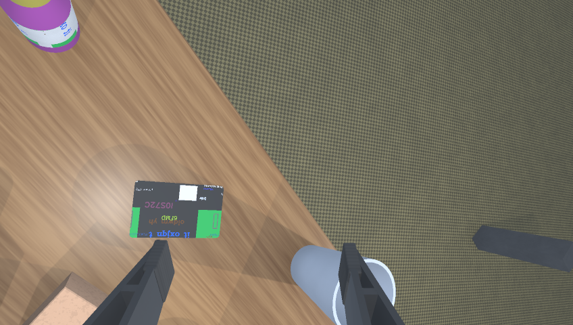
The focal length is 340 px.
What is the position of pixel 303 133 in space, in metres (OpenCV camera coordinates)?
(0.062, -0.106, 1.231)

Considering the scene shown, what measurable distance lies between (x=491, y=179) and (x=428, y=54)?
0.698 meters

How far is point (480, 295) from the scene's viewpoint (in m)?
1.646

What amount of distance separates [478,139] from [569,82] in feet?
2.812

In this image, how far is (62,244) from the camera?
11.79 inches

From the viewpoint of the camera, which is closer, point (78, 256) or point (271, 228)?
point (78, 256)

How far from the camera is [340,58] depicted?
1297 millimetres

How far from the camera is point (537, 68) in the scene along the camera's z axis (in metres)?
1.835

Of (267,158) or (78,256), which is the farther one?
(267,158)

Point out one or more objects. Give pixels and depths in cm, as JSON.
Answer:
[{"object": "bottle", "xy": [44, 22], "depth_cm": 23.8}, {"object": "cup", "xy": [324, 280], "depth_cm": 31.6}, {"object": "card", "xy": [176, 210], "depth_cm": 33.9}]

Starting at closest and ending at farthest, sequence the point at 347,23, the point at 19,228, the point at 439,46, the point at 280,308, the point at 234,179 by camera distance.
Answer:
the point at 19,228 → the point at 234,179 → the point at 280,308 → the point at 347,23 → the point at 439,46

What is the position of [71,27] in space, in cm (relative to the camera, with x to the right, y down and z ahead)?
(-17.0, -10.7, 27.0)

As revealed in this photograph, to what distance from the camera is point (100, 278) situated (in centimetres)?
31.2

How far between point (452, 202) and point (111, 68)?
1.571m

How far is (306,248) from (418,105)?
125.7 centimetres

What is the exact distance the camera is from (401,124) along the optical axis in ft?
4.688

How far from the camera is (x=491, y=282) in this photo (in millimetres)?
1680

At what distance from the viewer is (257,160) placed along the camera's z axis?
14.83 inches
